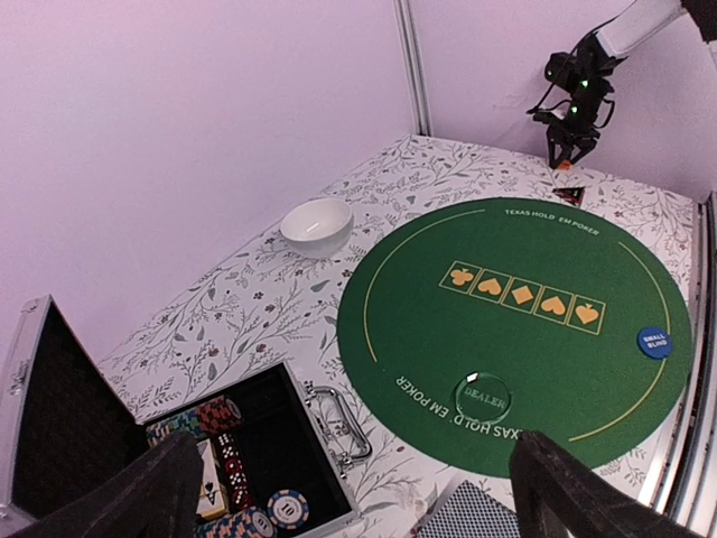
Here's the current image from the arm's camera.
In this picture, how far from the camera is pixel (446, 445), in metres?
Roughly 0.341 metres from the viewpoint.
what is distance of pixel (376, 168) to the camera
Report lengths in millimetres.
Estimated at 828 millimetres.
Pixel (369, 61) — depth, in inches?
Estimated at 30.6 inches.
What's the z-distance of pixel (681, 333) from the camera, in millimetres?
Somewhere near 349 millimetres.
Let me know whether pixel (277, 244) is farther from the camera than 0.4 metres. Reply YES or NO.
YES.
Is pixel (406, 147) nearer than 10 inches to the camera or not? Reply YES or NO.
NO.
